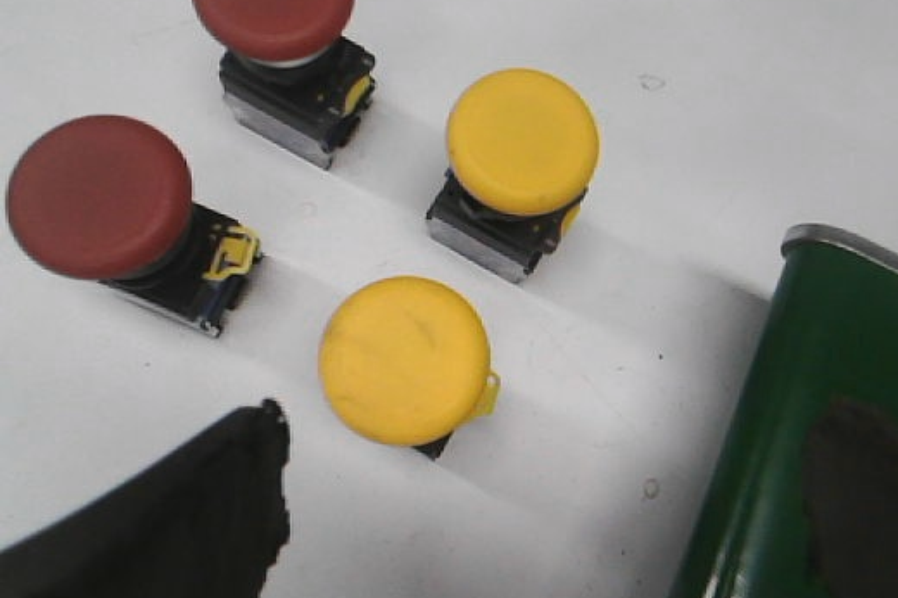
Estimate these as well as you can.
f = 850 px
If the gripper and the red button at column 101, row 189 were listed in the camera's left-to-right order, would the red button at column 101, row 189 come first?
yes

After a left-right flip of the image, is the red button at column 101, row 189 to the left or right of the yellow button at column 524, row 133?
right

